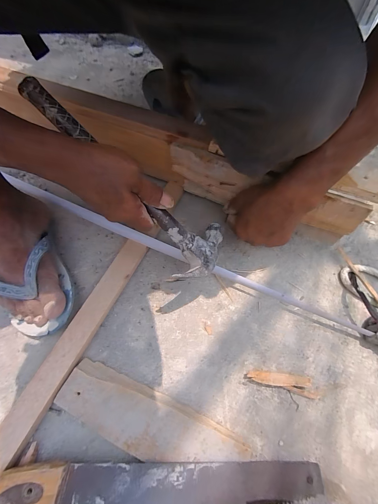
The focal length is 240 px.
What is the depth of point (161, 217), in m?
0.263
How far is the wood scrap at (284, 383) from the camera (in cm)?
30.0
